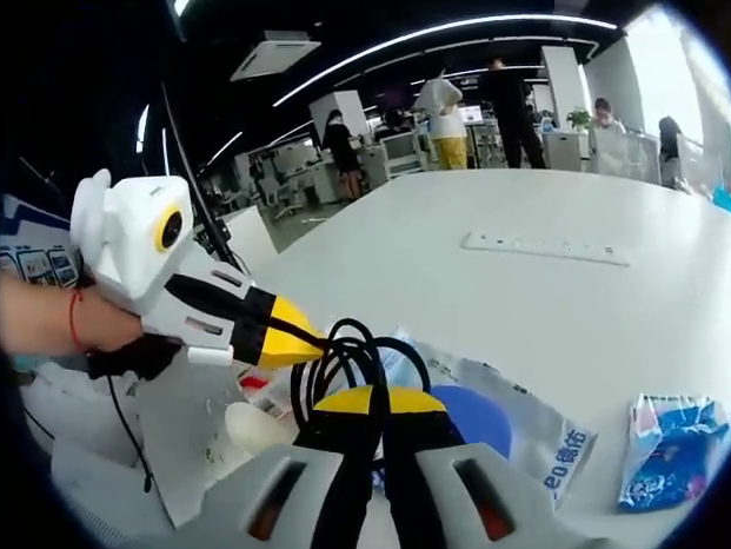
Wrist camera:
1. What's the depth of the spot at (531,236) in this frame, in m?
0.351 meters
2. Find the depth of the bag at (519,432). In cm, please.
13.0 centimeters
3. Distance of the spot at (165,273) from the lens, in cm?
12.4 centimeters
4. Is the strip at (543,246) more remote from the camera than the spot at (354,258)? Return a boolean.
false
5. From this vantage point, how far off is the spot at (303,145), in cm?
482.3 centimeters
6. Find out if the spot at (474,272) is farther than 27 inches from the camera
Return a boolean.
false
